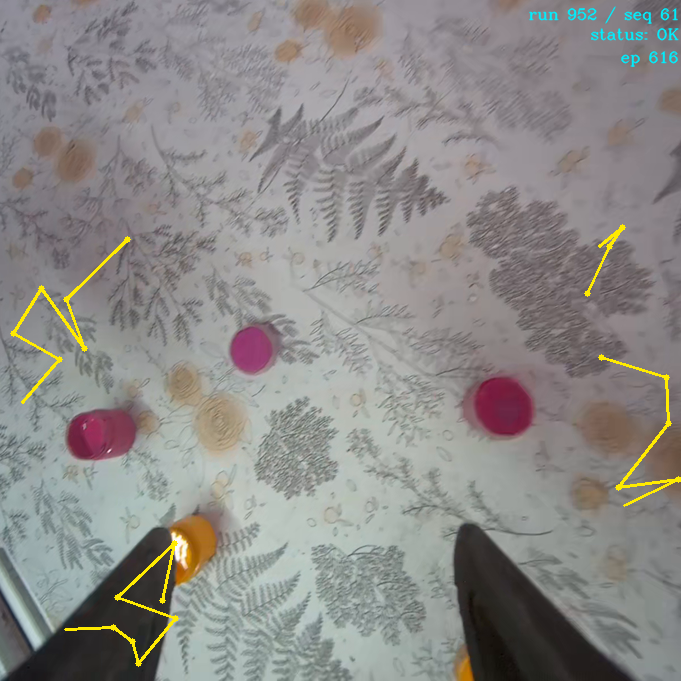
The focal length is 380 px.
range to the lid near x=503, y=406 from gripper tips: 16.8 centimeters
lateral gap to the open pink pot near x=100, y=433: left: 14.4 centimeters
